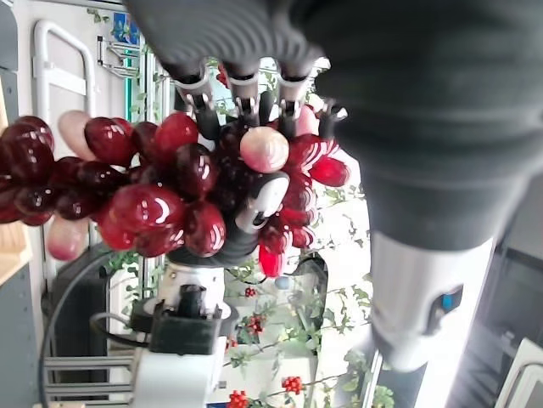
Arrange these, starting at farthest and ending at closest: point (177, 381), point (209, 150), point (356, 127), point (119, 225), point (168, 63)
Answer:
point (177, 381)
point (209, 150)
point (119, 225)
point (168, 63)
point (356, 127)

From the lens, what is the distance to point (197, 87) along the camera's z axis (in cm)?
13.0

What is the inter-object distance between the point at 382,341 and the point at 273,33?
0.123 meters

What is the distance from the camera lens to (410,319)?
9.9 cm

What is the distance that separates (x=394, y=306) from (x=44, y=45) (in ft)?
5.205

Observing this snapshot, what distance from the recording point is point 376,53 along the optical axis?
0.062 metres

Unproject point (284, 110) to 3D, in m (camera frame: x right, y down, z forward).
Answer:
(0.005, -0.070, 0.169)

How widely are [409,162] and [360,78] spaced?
2.4 cm

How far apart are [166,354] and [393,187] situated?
22.5 centimetres

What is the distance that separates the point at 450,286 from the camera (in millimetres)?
88

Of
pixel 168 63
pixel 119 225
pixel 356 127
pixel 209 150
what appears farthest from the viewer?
pixel 209 150

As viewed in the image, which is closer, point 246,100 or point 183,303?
point 246,100

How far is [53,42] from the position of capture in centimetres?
111.7

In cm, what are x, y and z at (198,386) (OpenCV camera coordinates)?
(-6.6, 13.8, 22.1)

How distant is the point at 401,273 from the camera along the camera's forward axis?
0.091 meters

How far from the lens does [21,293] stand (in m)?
0.511

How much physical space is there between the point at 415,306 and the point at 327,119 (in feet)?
0.387

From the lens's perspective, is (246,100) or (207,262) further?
(207,262)

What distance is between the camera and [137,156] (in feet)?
0.572

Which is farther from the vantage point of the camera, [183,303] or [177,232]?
[183,303]

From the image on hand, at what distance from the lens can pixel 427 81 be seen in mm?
53

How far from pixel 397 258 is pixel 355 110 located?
5.0cm

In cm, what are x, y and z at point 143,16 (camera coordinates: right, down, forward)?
(-3.4, -5.2, 6.8)
